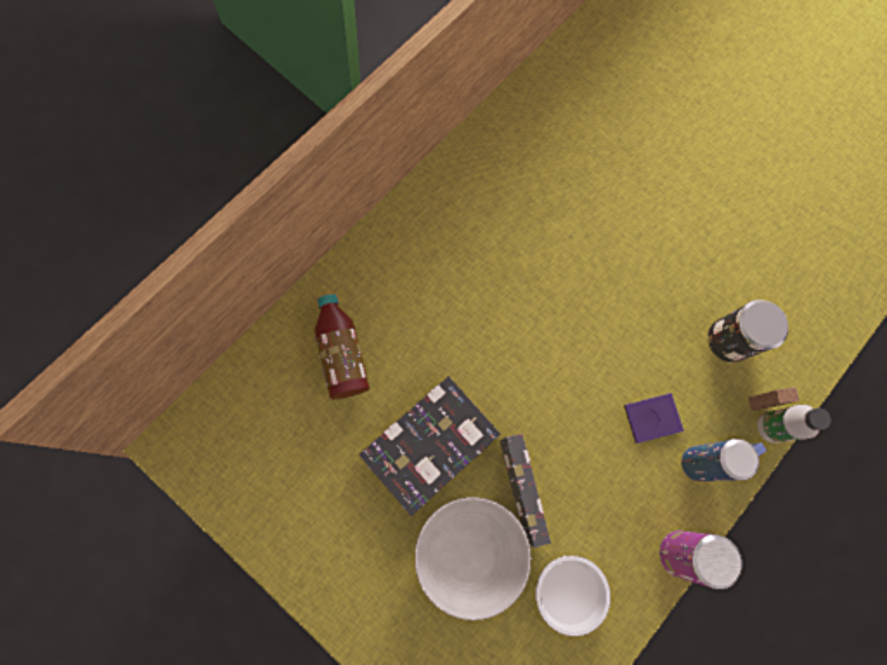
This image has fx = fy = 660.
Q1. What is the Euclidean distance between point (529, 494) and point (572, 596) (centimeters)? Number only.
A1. 16.8

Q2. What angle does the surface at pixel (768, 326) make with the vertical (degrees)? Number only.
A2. 90

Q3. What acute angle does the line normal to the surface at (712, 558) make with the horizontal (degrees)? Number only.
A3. 90

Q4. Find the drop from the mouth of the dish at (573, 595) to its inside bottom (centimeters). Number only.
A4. 2.1

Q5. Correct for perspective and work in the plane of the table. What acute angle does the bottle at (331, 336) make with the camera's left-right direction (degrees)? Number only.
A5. 75

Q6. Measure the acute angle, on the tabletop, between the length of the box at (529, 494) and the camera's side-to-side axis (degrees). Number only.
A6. 77

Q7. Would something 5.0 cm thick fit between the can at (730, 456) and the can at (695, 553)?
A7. yes

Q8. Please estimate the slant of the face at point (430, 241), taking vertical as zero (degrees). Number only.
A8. 90

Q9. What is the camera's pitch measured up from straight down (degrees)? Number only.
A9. 14

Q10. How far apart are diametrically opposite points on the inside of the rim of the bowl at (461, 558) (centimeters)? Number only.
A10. 15.4

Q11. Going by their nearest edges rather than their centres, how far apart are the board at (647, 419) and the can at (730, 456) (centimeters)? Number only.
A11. 2.6

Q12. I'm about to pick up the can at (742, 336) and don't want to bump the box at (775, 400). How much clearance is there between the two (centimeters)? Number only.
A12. 5.7

